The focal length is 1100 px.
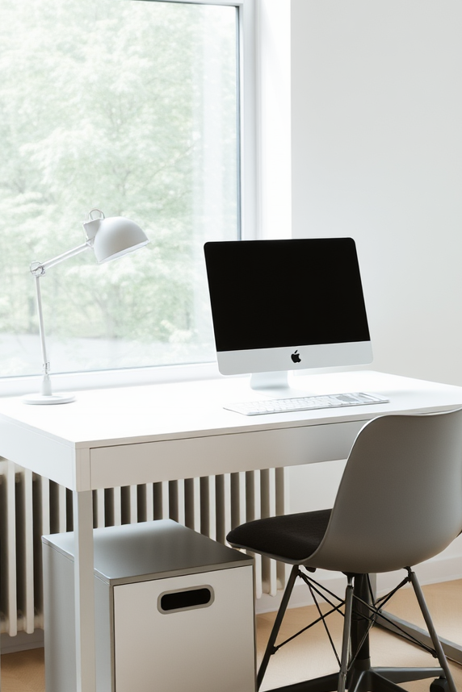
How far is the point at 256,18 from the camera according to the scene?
3606 mm

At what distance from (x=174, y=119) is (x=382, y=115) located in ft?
2.22

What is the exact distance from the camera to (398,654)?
309cm

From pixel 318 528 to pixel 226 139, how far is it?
153cm

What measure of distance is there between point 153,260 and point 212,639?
1429mm

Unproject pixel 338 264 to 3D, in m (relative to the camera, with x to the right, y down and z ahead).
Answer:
(0.29, -0.22, 2.96)

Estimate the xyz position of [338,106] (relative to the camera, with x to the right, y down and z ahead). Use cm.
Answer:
(34, -76, 348)

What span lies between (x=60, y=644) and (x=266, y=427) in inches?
28.0

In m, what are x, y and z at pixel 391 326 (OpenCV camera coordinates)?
(0.53, -0.07, 3.62)

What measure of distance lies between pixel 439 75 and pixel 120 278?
1.26 metres

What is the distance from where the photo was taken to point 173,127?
3.53m

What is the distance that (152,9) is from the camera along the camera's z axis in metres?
3.47

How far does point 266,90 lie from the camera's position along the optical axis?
3.57m

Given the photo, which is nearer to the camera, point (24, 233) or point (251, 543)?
point (251, 543)

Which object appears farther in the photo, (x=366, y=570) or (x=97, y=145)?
(x=97, y=145)

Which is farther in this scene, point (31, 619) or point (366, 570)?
point (31, 619)

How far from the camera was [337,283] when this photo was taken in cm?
295

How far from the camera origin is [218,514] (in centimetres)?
334

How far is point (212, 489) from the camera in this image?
3265mm

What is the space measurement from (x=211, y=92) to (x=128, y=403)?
1323 mm

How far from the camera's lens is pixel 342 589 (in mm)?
3591
